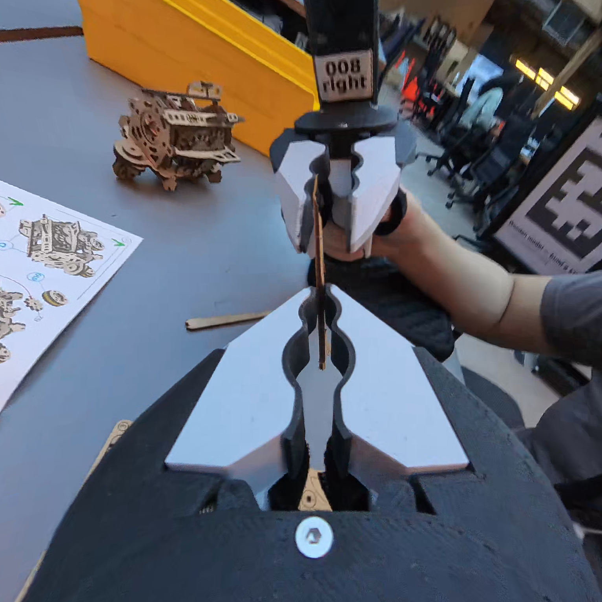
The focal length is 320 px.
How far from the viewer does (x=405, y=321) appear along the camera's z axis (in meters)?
0.318

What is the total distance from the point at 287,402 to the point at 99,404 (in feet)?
0.491

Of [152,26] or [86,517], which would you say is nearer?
[86,517]

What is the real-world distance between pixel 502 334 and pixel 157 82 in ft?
1.760

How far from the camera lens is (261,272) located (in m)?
0.305

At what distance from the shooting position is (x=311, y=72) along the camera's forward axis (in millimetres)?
563

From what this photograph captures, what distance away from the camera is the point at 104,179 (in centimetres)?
30.0

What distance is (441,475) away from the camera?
2.33 inches

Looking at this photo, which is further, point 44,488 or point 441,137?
point 441,137

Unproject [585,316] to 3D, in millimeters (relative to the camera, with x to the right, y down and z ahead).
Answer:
(302, 17, 310)

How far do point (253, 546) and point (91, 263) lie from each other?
241 mm

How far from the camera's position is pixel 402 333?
300mm

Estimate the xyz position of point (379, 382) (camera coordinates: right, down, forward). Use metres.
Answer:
(0.021, 0.022, 0.081)

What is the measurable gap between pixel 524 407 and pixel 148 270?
2002 mm

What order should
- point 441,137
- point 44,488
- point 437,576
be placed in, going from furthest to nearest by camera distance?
point 441,137 → point 44,488 → point 437,576

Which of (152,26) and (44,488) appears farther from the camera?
(152,26)

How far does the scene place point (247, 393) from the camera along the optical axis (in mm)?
81

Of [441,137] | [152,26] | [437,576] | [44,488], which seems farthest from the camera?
[441,137]

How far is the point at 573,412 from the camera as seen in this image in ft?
0.972

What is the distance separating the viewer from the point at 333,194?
226 millimetres

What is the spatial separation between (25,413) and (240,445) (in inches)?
6.15

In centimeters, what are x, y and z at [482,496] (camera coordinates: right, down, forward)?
(3.4, 3.7, 5.4)

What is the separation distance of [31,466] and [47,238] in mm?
153
